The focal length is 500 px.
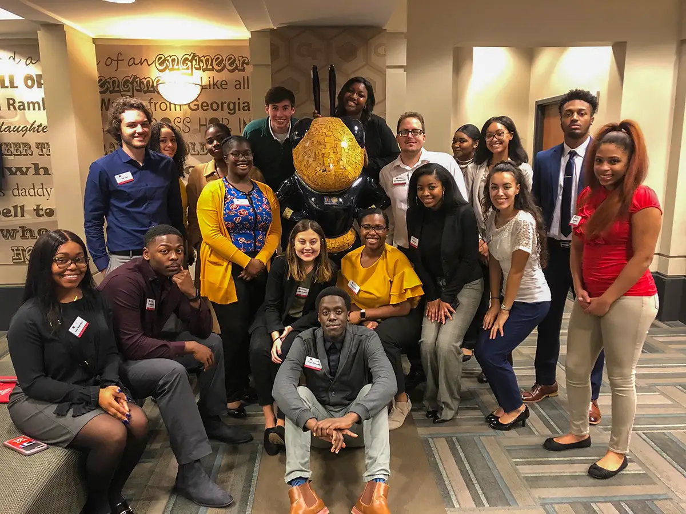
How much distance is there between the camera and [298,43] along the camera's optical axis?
365 centimetres

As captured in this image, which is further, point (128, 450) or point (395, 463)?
point (395, 463)

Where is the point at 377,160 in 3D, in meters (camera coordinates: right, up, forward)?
(0.21, 0.59, 3.03)

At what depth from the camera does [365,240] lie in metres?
2.66

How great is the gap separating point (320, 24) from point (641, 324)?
2.80m

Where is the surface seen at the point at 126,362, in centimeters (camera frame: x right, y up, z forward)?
(-90, -44, 208)

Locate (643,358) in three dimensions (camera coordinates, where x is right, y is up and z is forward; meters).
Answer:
(2.11, -0.71, 3.51)

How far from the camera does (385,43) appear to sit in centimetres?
367

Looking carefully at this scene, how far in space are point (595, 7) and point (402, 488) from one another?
3974mm

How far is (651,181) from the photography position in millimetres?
4180

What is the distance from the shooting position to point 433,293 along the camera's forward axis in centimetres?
268

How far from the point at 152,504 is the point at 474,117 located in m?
5.74

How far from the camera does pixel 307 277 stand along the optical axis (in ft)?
8.36

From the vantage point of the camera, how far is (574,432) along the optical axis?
2.39 metres

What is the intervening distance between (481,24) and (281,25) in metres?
1.67

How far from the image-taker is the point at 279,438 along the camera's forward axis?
240 cm

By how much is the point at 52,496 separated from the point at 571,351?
2.13 meters

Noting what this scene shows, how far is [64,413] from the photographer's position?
1.79m

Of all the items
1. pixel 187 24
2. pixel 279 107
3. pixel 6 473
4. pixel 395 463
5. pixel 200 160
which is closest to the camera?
pixel 6 473

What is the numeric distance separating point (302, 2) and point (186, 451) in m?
2.47

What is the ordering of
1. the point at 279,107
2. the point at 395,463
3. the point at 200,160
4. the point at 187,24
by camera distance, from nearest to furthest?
the point at 395,463, the point at 279,107, the point at 187,24, the point at 200,160

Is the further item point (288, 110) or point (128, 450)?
point (288, 110)

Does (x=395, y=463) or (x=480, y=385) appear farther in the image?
(x=480, y=385)
